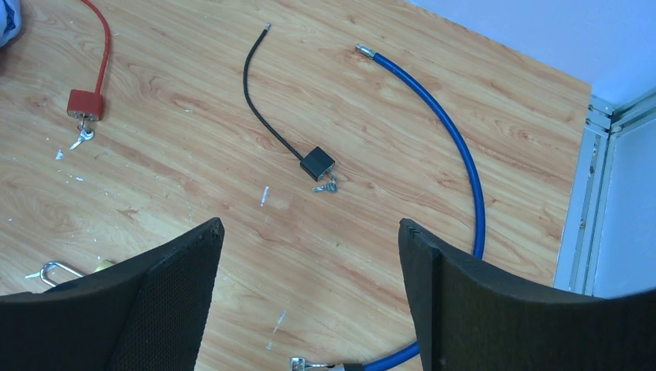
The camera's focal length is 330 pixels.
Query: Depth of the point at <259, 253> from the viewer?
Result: I'd estimate 389 millimetres.
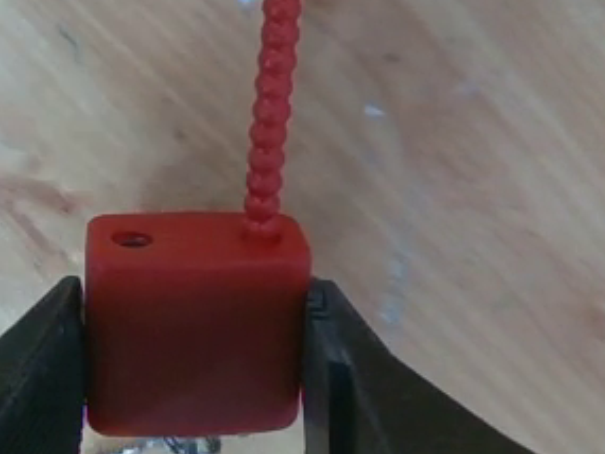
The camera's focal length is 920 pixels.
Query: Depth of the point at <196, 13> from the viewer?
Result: I'd estimate 149 millimetres.
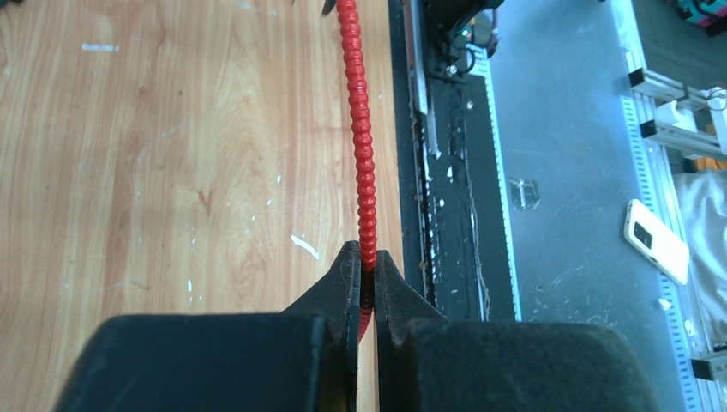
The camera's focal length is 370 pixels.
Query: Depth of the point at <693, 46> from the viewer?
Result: I'd estimate 2995 millimetres.
